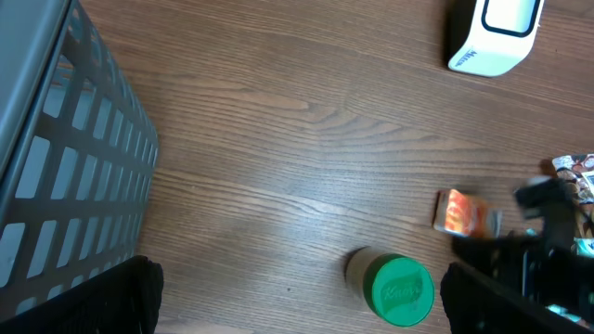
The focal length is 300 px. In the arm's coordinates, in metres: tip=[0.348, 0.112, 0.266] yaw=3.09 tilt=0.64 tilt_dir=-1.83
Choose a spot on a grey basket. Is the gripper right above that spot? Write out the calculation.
Grey basket: pixel (56, 186)
Spot straight below the gripper: (263, 232)
Offset right in the image ≈ -0.107 m
Offset up in the image ≈ 0.032 m
Image right, in the arm's axes = (cos(yaw), sin(yaw)) = (cos(3.09), sin(3.09)) = (-0.999, 0.052)
Image up, in the arm's axes = (-sin(yaw), cos(yaw)) = (-0.052, -0.999)
Move = offset right * image right + offset up * image up = -0.107 * (-0.999, 0.052) + 0.032 * (-0.052, -0.999) = (0.105, -0.038) m
Target = tip + move = (0.348, 0.112) + (0.105, -0.038) = (0.453, 0.074) m
Distance to move = sqrt(0.105^2 + (-0.038)^2) = 0.112 m
Lined up (within 0.02 m)? 0.112 >= 0.02, so no
